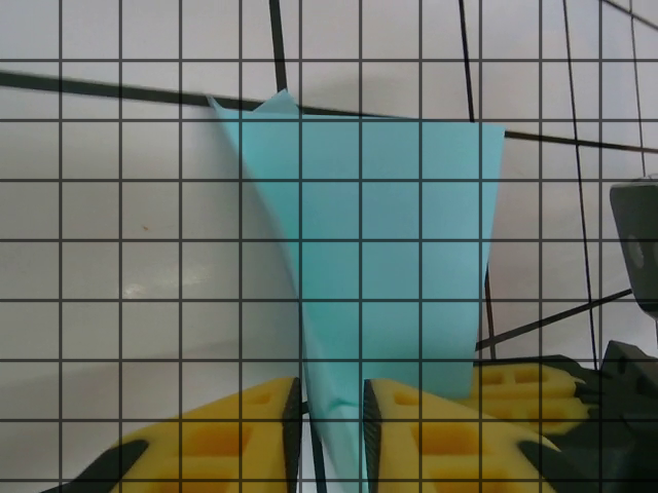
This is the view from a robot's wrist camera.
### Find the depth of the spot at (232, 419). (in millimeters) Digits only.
72

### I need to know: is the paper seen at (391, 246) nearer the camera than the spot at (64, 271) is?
No.

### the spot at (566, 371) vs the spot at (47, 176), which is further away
spot at (566, 371)

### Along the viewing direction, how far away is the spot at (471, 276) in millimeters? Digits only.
135

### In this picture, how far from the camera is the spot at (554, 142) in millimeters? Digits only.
232

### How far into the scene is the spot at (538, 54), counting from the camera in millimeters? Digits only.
226

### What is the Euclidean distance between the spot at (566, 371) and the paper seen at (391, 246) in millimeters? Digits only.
71

